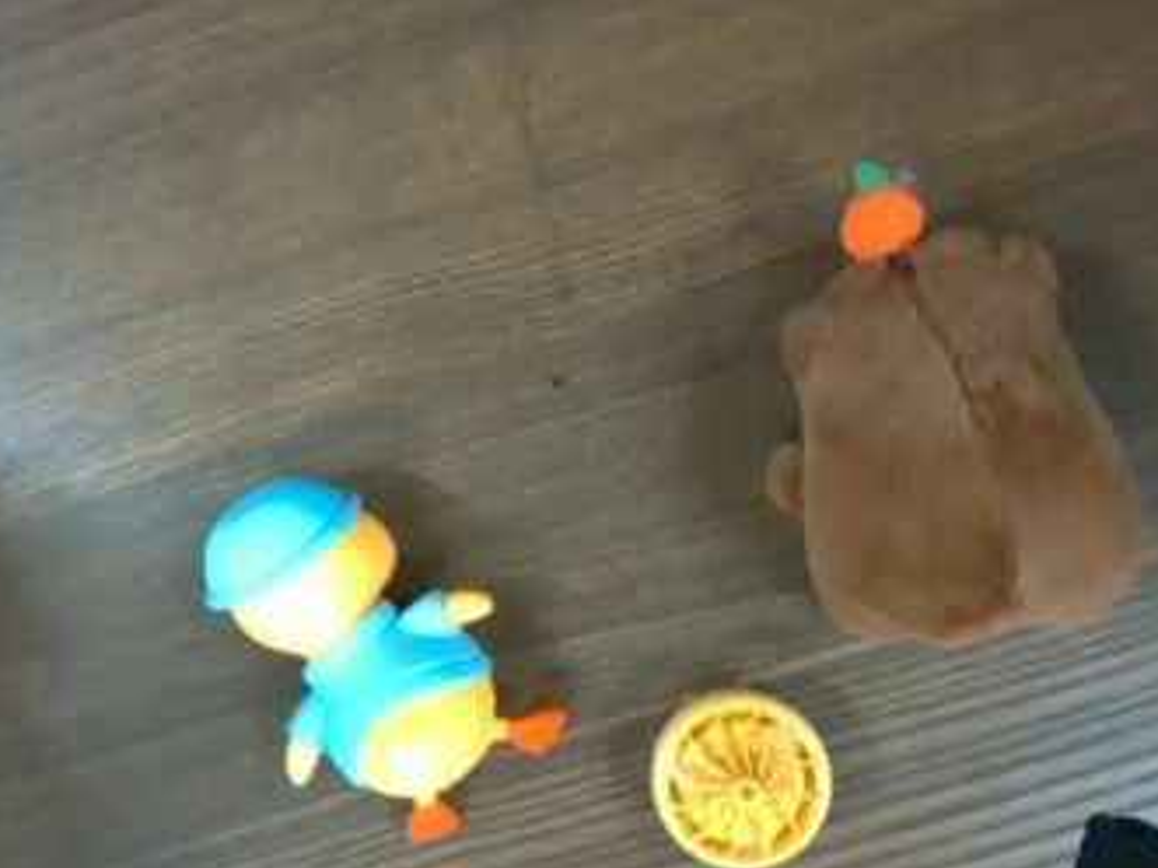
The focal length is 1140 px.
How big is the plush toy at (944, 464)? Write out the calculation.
True size ≈ 12.0 cm
Edge pixels: (851, 212), (1005, 629)
Size in the image = √((1005 − 851)² + (629 − 212)²) = 445 px
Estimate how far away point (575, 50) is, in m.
0.369
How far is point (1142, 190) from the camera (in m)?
0.349
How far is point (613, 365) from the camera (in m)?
0.362
